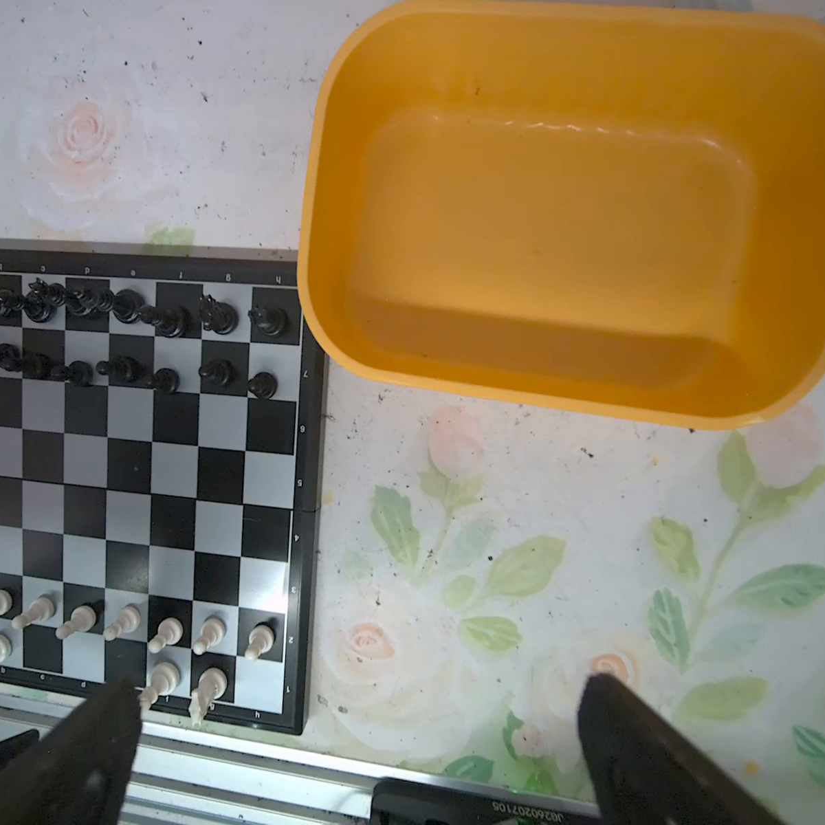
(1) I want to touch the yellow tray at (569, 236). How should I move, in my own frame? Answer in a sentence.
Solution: Expressed in the hand's own frame, the displacement to the yellow tray is 12.5 centimeters right, 6.4 centimeters up and 22.5 centimeters forward.
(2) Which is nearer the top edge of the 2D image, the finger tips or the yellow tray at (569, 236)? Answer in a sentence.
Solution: The yellow tray at (569, 236) is nearer the top of the 2D image than the finger tips.
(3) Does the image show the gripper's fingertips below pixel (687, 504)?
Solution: Yes.
